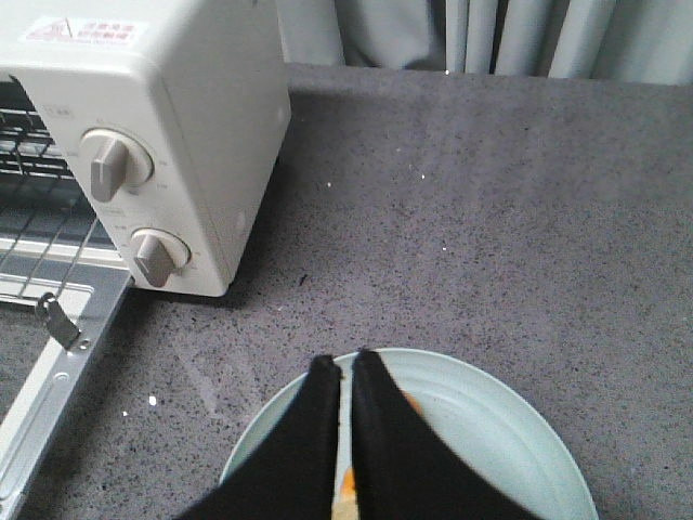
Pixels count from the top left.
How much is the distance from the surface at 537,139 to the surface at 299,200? Around 23.3 cm
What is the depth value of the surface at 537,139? Around 50.1 cm
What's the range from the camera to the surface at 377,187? Around 46.6 cm
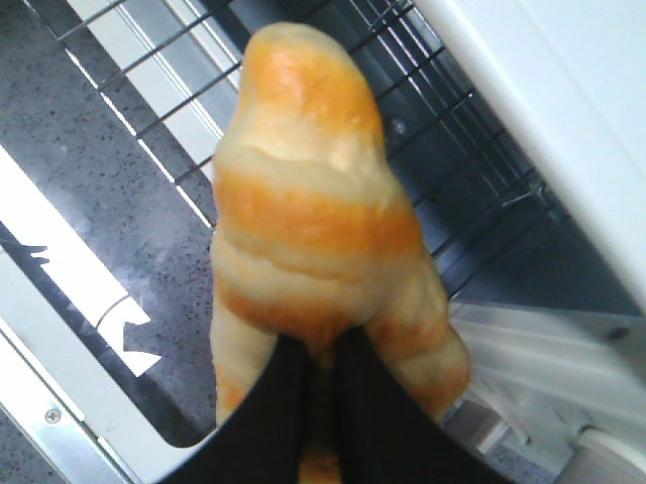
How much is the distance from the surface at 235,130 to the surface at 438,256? Around 18.6 cm
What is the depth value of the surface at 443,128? Around 28.7 cm
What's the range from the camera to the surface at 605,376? Around 13.8 cm
